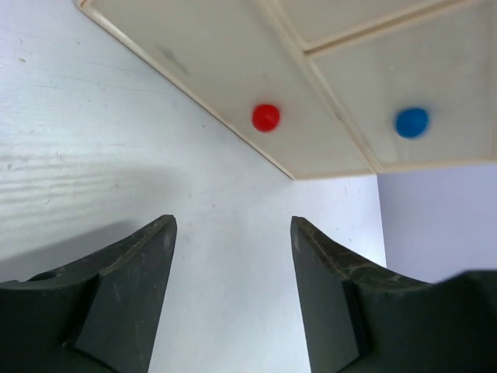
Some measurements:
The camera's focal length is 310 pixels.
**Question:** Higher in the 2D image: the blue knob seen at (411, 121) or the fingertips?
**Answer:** In the 2D image, the blue knob seen at (411, 121) appears higher than the fingertips.

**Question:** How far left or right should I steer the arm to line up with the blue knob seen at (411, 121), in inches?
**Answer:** Estimate: 4 inches to the right.

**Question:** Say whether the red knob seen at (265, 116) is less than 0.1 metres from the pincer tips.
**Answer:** yes

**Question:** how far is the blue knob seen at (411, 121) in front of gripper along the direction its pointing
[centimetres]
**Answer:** Approx. 6 centimetres.

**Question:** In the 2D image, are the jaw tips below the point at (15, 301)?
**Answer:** No.

